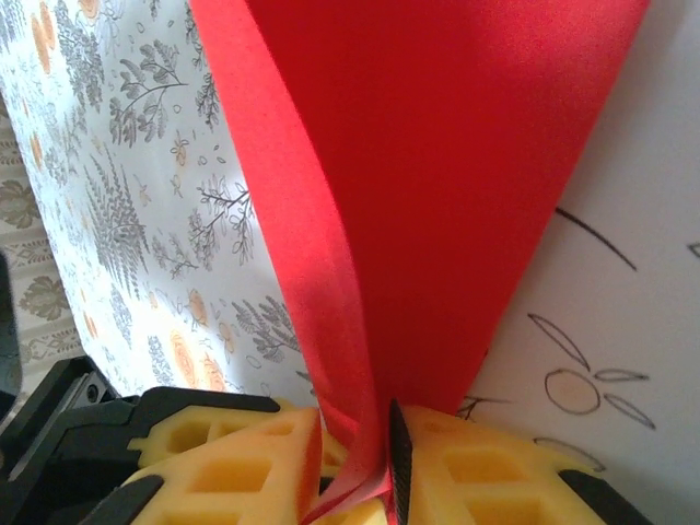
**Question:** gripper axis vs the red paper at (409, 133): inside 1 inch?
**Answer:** No

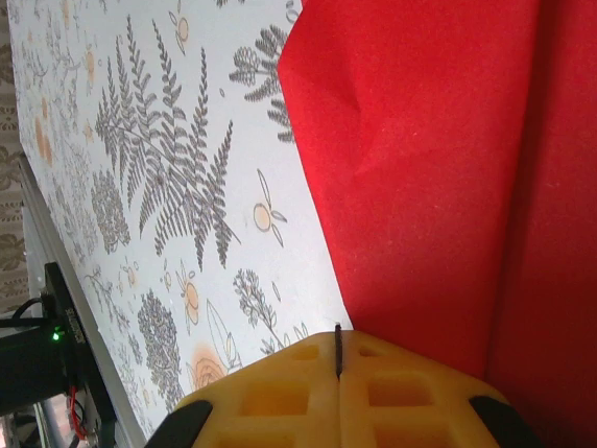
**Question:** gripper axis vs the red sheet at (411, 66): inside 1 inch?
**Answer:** No

